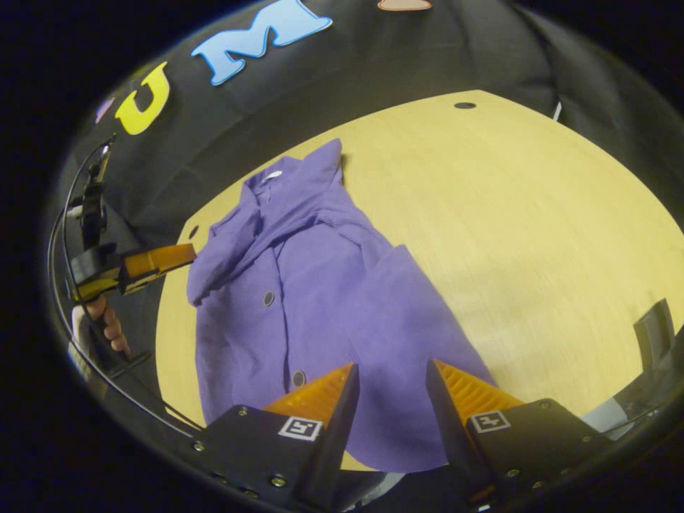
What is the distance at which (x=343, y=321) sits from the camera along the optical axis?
0.206 meters

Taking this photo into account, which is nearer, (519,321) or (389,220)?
(519,321)

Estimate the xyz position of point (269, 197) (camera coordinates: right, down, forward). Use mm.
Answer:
(-152, -136, 439)

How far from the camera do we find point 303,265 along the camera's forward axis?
274 mm

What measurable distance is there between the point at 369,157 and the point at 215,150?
0.505 metres

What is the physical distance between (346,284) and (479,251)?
135 mm

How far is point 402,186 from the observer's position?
0.288 meters

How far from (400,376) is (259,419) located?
119 millimetres

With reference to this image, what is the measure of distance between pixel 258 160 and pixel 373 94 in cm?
39.2

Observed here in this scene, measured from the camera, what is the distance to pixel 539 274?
5.67 inches

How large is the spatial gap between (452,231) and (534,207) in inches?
4.04

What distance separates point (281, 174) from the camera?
470 millimetres

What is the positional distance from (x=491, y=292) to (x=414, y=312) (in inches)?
2.80

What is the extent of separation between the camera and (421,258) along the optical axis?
0.215 m

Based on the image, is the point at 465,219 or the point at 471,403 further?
the point at 465,219

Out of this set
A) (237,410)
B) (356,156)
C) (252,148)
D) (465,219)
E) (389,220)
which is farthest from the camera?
(252,148)

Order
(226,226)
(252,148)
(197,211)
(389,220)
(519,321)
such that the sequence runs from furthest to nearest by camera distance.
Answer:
1. (197,211)
2. (252,148)
3. (226,226)
4. (389,220)
5. (519,321)

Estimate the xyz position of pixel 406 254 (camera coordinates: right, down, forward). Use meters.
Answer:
(0.057, -0.002, 0.196)

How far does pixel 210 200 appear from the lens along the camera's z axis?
70.9cm

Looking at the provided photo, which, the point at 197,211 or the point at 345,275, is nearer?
the point at 345,275

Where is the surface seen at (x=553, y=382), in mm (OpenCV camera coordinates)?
(155, 112, 90)

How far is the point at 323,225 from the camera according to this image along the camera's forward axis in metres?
0.301

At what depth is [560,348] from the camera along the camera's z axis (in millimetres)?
102
